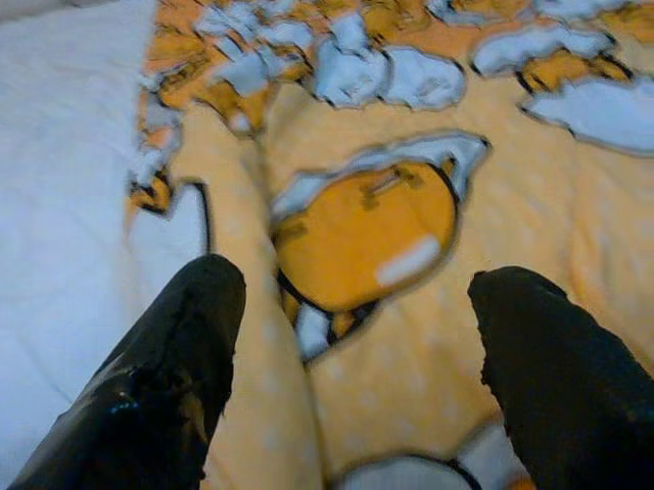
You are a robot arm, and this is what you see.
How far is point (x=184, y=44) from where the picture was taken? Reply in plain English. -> The range from the camera to point (x=184, y=44) is 25.3 inches.
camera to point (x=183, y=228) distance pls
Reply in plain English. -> The z-distance from the camera to point (x=183, y=228) is 10.1 inches.
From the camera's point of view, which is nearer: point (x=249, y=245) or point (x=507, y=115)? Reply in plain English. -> Between point (x=249, y=245) and point (x=507, y=115), the one that comes first in depth is point (x=249, y=245).
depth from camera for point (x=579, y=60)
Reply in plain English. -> In camera coordinates, point (x=579, y=60) has a depth of 16.5 inches.
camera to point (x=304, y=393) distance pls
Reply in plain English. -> The camera is separated from point (x=304, y=393) by 9.1 inches.
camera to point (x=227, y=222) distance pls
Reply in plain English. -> The distance from the camera to point (x=227, y=222) is 9.9 inches.
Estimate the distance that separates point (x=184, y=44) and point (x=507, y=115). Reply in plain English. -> The distance from point (x=184, y=44) to point (x=507, y=115) is 20.0 inches.
